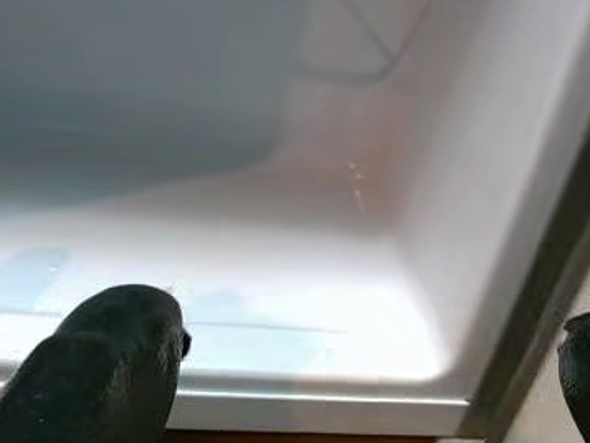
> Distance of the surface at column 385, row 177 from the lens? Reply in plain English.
It's about 34.8 cm away.
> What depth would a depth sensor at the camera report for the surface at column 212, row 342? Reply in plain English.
26.4 cm.
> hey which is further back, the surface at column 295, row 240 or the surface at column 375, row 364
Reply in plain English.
The surface at column 295, row 240 is further.
